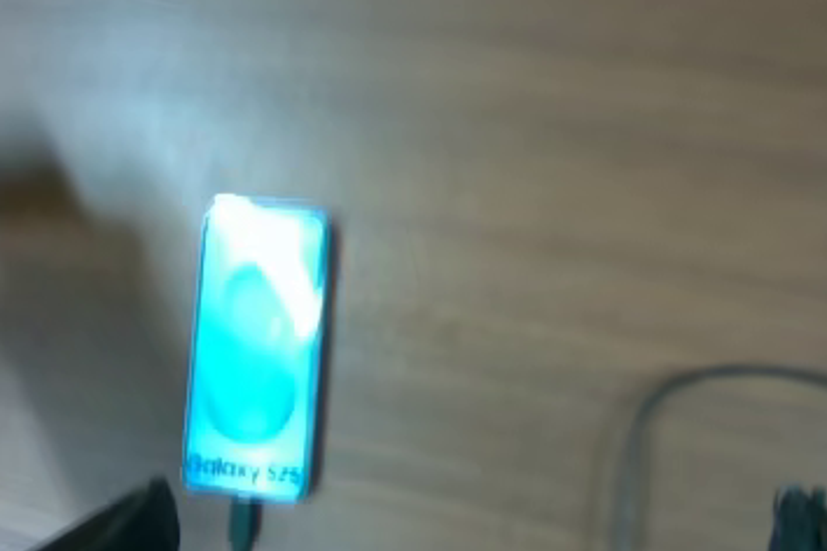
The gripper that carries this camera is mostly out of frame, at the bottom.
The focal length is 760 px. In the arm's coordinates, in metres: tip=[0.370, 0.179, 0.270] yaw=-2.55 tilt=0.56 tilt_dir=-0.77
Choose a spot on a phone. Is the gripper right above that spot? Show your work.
Phone: pixel (255, 402)
Spot straight below the gripper: (550, 387)
Gap right in the image ≈ -0.150 m
Gap up in the image ≈ -0.010 m
Image right, in the arm's axes = (cos(yaw), sin(yaw)) = (cos(-2.55), sin(-2.55)) = (-0.830, -0.558)
Image up, in the arm's axes = (-sin(yaw), cos(yaw)) = (0.558, -0.830)
Move = gap right × image right + gap up × image up = -0.150 × (-0.830, -0.558) + (-0.010) × (0.558, -0.830) = (0.119, 0.092) m
New position = tip + move = (0.370, 0.179) + (0.119, 0.092) = (0.489, 0.271) m
Length of the move = √(0.119² + 0.092²) = 0.150 m
Lined up (within 0.02 m)? 0.150 ≥ 0.02, so no
